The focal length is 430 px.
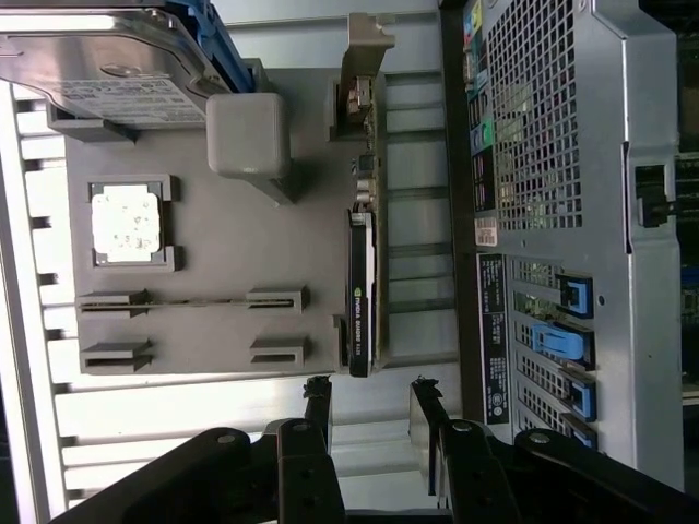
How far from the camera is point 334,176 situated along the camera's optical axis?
0.295 m

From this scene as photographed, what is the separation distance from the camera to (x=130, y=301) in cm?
27.4

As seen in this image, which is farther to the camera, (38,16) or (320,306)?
(320,306)

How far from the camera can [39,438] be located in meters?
0.311

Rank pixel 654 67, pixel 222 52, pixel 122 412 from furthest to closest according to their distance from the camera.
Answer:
1. pixel 122 412
2. pixel 222 52
3. pixel 654 67

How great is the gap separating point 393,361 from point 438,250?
0.086 m

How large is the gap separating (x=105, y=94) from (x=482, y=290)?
247 millimetres

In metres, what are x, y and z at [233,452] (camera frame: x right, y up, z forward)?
(-0.025, -0.040, 0.092)

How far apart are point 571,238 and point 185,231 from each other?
236 millimetres

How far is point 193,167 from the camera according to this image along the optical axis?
292mm

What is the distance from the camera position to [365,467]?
0.317 m

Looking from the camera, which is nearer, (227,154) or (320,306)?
(227,154)

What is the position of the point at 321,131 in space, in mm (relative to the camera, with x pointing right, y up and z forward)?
(-18, 92, 292)

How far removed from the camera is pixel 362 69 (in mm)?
201

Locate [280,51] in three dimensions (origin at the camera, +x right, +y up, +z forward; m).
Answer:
(-0.047, 0.148, 0.293)

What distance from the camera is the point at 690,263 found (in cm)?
28.9

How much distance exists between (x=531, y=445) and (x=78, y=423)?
329 mm

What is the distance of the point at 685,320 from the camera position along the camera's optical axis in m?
0.293

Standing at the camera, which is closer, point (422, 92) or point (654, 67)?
point (654, 67)

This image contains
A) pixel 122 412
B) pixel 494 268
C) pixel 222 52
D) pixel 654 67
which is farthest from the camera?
pixel 122 412

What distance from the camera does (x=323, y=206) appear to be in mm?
296

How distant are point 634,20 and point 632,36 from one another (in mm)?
13

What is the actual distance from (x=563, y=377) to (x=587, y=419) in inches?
0.90
